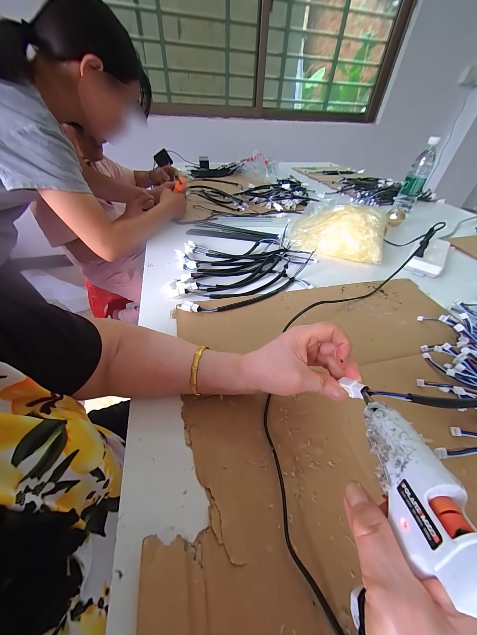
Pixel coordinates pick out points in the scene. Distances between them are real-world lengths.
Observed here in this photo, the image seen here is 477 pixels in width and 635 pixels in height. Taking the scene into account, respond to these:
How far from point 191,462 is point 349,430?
18.6 centimetres

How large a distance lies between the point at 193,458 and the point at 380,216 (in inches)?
27.69

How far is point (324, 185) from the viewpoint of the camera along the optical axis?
1.19m

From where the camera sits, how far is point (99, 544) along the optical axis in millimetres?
218

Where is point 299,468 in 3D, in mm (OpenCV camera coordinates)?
(63, 158, 234)

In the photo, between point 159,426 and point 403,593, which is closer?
point 403,593

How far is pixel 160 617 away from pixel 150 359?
0.20 metres

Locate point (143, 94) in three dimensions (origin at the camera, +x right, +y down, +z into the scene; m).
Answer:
(-0.263, -0.619, 0.623)

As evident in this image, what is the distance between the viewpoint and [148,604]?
166 mm

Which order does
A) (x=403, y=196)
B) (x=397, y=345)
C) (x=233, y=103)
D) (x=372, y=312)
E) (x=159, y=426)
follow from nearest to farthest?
(x=159, y=426)
(x=397, y=345)
(x=372, y=312)
(x=403, y=196)
(x=233, y=103)

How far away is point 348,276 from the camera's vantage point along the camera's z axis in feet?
1.73

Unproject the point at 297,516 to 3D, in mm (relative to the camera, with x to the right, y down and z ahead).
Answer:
(54, 184, 208)

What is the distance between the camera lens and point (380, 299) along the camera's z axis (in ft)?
1.49

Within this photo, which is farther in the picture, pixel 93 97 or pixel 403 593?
pixel 93 97

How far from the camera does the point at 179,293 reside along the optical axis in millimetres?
429

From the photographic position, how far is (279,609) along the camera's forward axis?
16.9 centimetres

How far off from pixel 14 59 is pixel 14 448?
72.0 cm

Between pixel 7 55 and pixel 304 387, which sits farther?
pixel 7 55

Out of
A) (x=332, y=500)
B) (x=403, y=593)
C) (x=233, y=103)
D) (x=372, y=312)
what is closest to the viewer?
(x=403, y=593)

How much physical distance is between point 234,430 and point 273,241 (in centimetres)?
50.0

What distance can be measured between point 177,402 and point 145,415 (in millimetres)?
39

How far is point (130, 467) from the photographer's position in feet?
0.77

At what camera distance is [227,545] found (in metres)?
0.19
